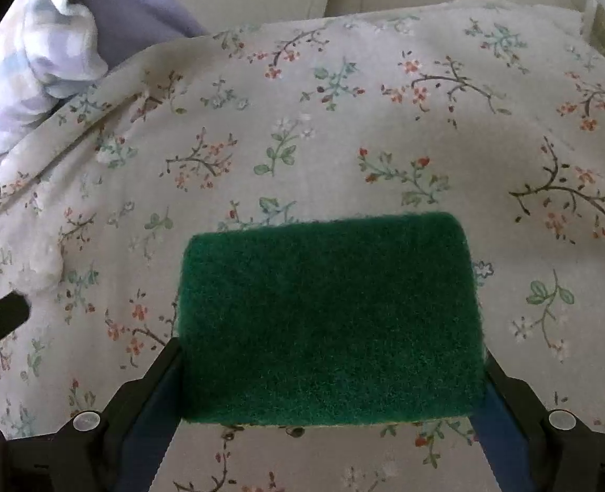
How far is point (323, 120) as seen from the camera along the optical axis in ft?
0.60

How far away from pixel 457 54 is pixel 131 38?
0.23 m

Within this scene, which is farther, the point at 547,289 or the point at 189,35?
the point at 189,35

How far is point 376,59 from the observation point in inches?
7.22

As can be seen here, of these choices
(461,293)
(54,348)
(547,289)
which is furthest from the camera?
(54,348)

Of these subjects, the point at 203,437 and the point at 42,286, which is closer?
the point at 203,437

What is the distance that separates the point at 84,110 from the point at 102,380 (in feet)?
0.57

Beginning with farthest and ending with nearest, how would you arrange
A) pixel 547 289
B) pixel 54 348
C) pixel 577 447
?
pixel 54 348, pixel 547 289, pixel 577 447

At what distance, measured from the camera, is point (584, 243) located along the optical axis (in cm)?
11.6

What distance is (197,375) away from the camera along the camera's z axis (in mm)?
94

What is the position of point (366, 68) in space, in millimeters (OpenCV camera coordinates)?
(38, -108, 184)

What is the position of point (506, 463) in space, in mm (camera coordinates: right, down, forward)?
(49, 55, 60)

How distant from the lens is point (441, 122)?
0.16 metres

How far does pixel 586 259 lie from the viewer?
113 millimetres

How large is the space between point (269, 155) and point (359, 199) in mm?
58

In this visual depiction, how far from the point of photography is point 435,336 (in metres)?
0.09

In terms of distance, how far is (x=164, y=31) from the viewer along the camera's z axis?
0.670ft

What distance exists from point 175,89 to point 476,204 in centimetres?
20.7

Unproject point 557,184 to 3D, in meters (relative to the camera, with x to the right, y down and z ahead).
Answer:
(0.123, -0.028, 0.128)

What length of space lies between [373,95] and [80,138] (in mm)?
215

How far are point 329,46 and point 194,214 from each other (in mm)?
139

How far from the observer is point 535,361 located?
107 mm

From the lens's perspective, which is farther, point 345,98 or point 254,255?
point 345,98
